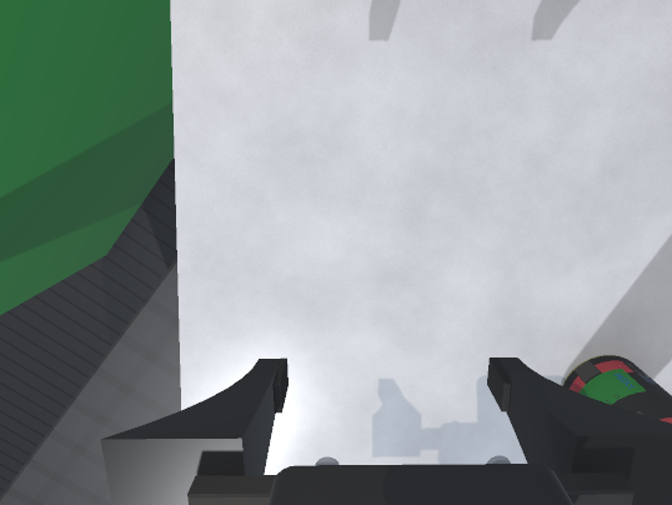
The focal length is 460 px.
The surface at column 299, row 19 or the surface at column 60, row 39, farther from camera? The surface at column 60, row 39.
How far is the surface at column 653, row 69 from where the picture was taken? 237 mm.
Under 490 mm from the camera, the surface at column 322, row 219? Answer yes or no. Yes.
